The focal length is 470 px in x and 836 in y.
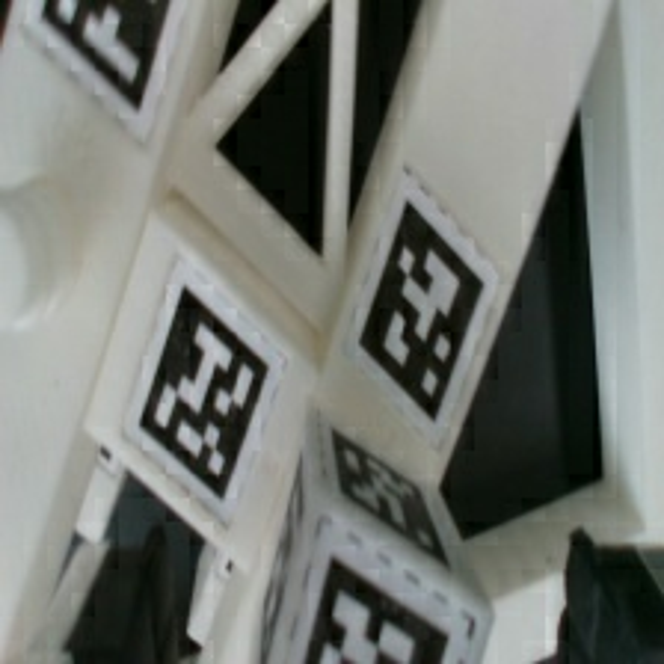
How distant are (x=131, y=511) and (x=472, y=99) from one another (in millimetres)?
171

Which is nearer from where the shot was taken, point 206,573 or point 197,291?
point 197,291

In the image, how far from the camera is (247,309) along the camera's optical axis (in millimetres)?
97

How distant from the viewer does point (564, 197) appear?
20.5cm

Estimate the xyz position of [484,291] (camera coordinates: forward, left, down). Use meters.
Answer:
(0.100, -0.031, -0.004)

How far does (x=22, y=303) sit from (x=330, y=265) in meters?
0.058

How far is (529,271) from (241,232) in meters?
0.150

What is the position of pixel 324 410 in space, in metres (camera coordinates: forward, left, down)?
(0.099, 0.003, 0.010)

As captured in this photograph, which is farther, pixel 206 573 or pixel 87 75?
pixel 206 573

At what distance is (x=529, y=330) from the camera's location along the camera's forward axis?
0.213 meters

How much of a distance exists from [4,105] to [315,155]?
120 millimetres

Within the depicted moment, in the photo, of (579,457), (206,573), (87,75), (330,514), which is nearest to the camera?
(330,514)

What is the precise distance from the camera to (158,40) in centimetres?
9.0

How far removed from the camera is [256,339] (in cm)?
9.8

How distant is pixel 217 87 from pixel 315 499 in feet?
0.192

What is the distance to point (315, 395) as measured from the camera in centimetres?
10.0

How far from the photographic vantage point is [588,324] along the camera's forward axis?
21.4cm

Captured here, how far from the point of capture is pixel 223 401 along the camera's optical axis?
3.88 inches

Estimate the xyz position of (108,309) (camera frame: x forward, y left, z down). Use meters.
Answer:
(0.095, 0.046, -0.002)

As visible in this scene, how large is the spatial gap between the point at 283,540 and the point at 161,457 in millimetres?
29

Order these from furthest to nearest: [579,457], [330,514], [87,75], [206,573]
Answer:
[579,457] → [206,573] → [87,75] → [330,514]

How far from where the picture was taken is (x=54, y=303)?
0.090 metres

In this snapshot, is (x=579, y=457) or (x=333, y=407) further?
(x=579, y=457)
